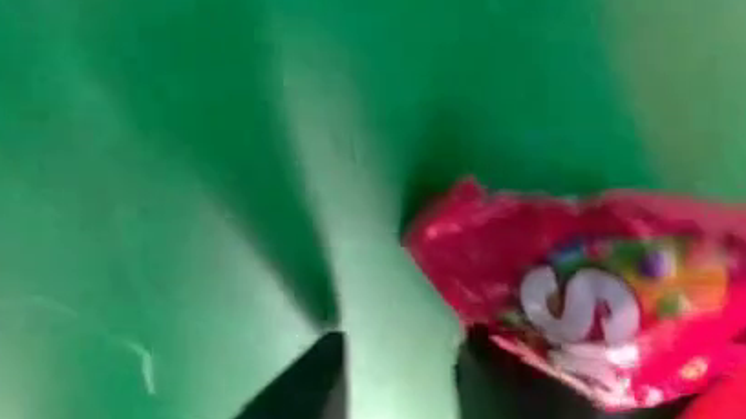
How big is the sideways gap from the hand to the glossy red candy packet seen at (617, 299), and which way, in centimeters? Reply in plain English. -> About 2.6 centimeters right.
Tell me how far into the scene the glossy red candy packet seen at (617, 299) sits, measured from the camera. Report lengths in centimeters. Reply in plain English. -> Somewhere near 8.2 centimeters.
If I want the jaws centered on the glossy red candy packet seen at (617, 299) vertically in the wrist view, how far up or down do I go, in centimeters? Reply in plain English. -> I'd say 2.1 centimeters up.
